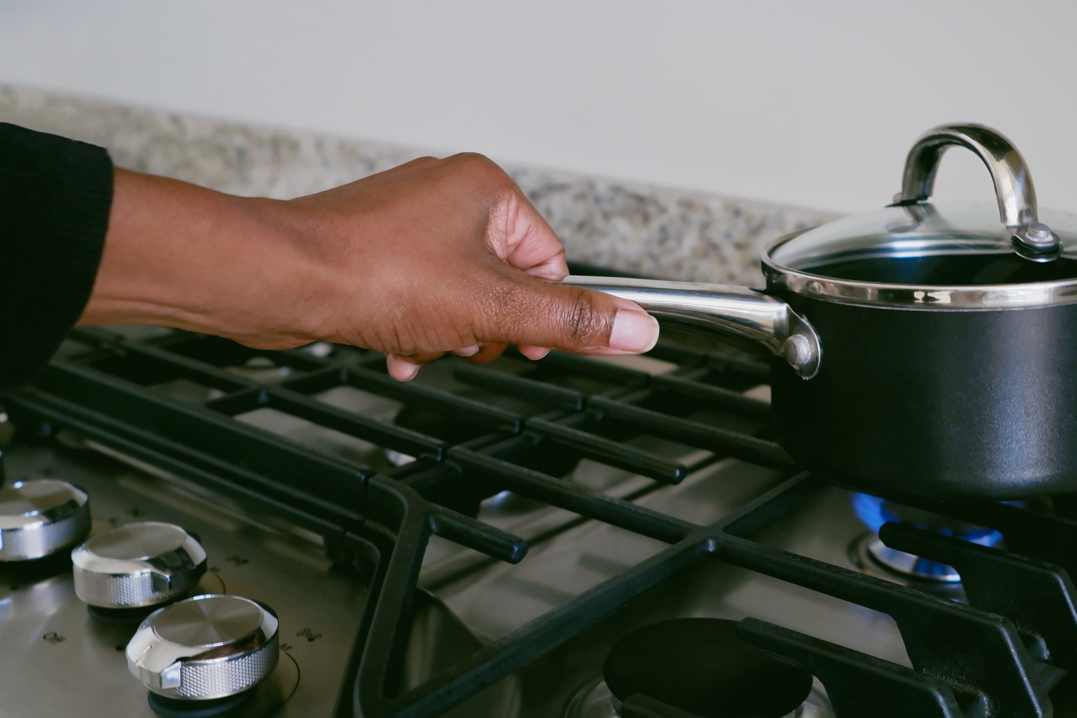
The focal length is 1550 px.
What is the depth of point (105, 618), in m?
0.654
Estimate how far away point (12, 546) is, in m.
0.675
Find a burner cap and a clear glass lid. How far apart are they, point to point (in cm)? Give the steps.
Burner cap: at (705, 672), depth ≈ 59.4 cm
Clear glass lid: at (957, 246), depth ≈ 64.2 cm
Gap across the image ≈ 19.7 cm
Depth gap = 64.2 - 59.4 = 4.8 cm
Distance = √(gap across the image² + depth gap²) = √(19.7² + 4.8²) = 20.3 cm
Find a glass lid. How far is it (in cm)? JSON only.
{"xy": [968, 244], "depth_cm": 64.2}
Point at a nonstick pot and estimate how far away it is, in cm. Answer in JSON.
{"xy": [949, 339], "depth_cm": 60.3}
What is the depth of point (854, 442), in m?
0.629
